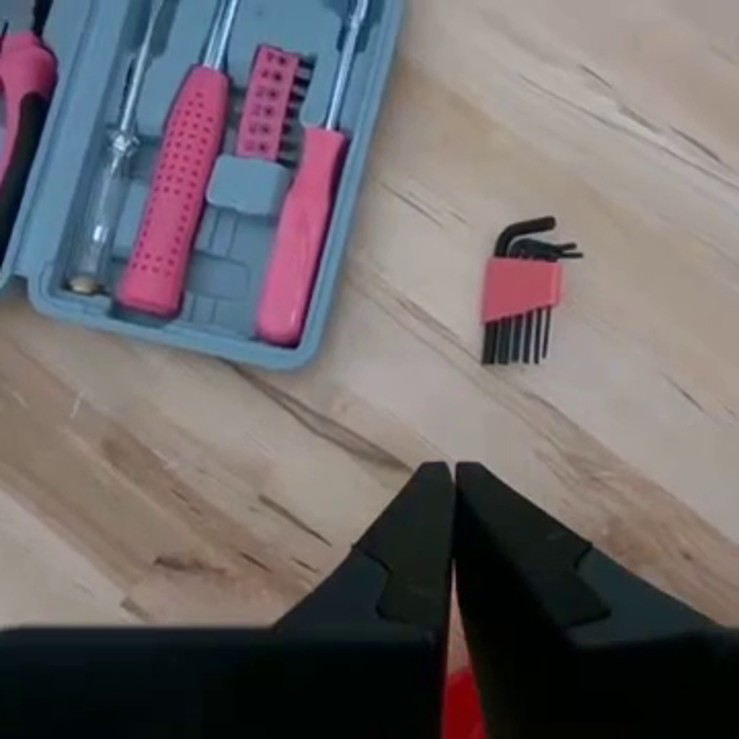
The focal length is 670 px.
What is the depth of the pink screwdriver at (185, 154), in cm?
27.8
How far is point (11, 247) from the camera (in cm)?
27.2
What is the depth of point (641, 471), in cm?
27.5
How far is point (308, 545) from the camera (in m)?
0.276
